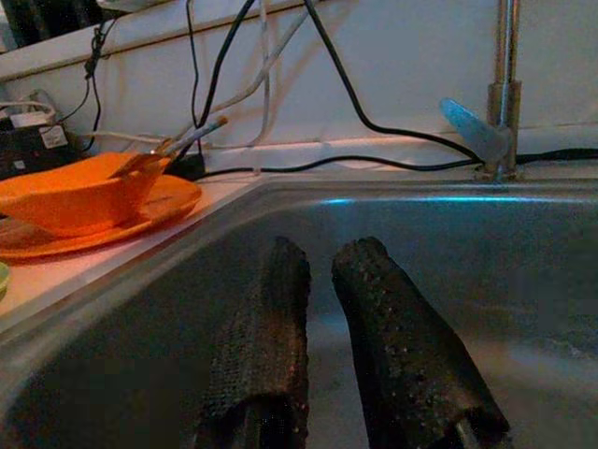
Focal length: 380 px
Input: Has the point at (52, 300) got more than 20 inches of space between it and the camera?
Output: no
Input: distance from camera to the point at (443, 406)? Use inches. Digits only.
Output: 2.2
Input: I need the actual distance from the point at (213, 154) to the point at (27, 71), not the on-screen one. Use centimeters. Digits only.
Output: 40.0
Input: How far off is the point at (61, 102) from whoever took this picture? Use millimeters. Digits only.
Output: 653
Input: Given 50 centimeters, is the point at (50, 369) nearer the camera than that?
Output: yes
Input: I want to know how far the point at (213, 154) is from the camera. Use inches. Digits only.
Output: 20.8
